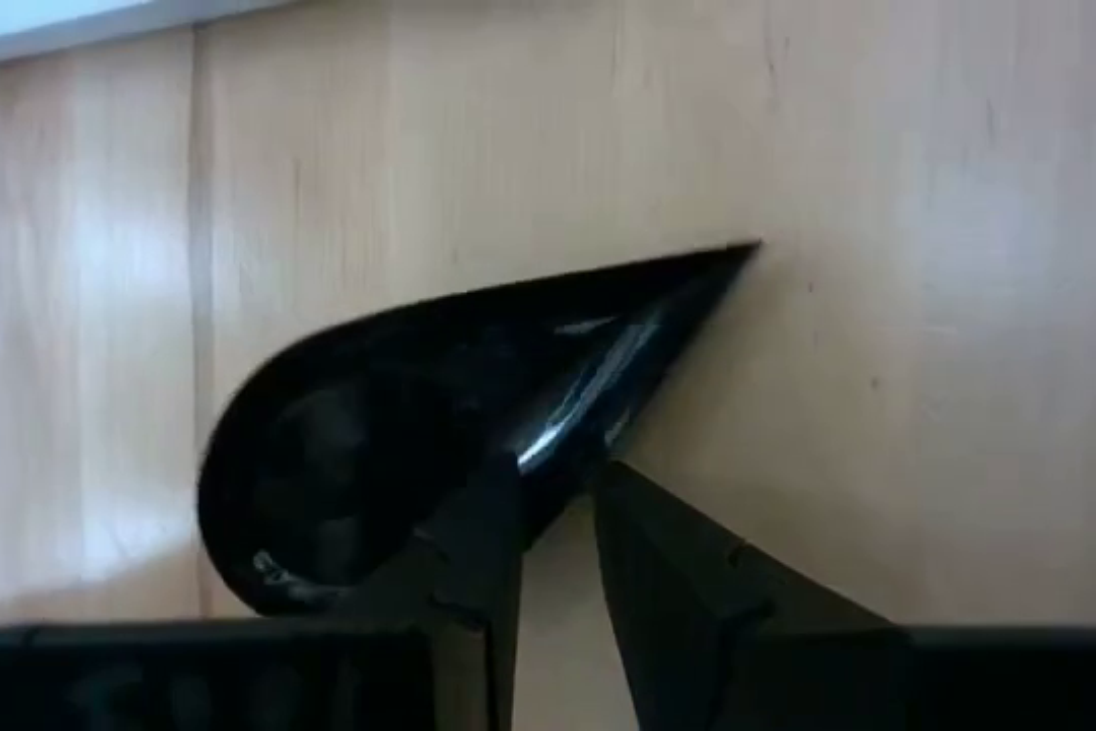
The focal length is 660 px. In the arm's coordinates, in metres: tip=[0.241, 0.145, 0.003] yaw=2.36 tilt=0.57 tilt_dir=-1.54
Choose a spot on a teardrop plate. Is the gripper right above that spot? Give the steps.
Teardrop plate: pixel (441, 435)
Where the gripper would land: (565, 485)
Gap right in the picture ≈ -0.012 m
Gap up in the picture ≈ 0.009 m
Picture right, in the arm's axes = (cos(yaw), sin(yaw)) = (cos(2.36), sin(2.36)) = (-0.710, 0.704)
Picture up, in the arm's axes = (-sin(yaw), cos(yaw)) = (-0.704, -0.710)
Move = gap right × picture right + gap up × picture up = -0.012 × (-0.710, 0.704) + 0.009 × (-0.704, -0.710) = (0.002, -0.015) m
New position = tip + move = (0.241, 0.145) + (0.002, -0.015) = (0.243, 0.130) m
Distance to move = √(0.002² + (-0.015)²) = 0.015 m
Lined up (within 0.02 m)? 0.015 < 0.02, so yes
